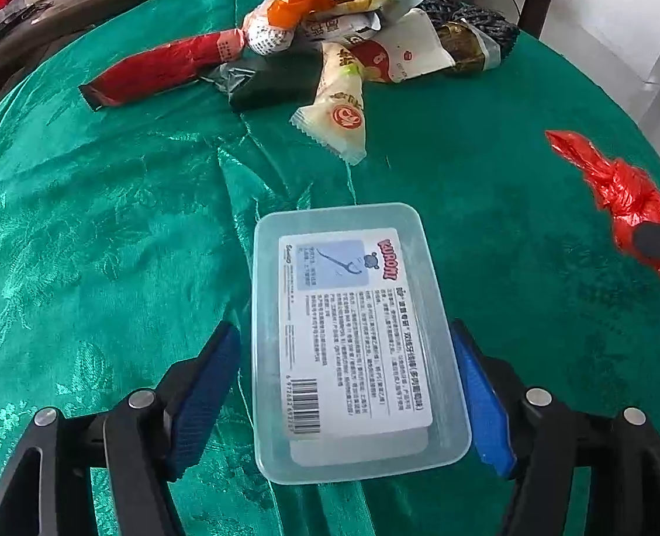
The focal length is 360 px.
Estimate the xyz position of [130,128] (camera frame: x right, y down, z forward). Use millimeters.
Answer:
(-130, -87, 193)

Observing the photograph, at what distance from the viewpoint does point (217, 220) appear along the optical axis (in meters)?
0.160

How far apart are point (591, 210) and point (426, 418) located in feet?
0.573

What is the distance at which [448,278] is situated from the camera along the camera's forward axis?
0.150 meters

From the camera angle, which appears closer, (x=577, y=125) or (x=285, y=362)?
(x=285, y=362)

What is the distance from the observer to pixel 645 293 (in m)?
0.148

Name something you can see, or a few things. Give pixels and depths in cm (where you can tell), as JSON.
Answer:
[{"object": "clear plastic box", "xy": [352, 334]}, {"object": "green cloth", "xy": [109, 229], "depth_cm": 15.7}]

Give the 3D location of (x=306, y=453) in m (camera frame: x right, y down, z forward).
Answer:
(-0.007, 0.051, 0.089)

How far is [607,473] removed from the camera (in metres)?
0.053

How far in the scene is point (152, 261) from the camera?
0.149 meters

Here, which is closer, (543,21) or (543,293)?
(543,293)

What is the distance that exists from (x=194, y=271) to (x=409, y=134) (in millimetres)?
139

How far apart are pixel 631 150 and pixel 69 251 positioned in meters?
0.408

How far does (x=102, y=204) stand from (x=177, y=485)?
0.144 meters

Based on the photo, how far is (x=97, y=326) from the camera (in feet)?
0.437

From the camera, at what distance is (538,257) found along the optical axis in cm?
15.7

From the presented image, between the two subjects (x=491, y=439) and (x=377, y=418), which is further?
(x=377, y=418)

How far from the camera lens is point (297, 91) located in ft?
0.642
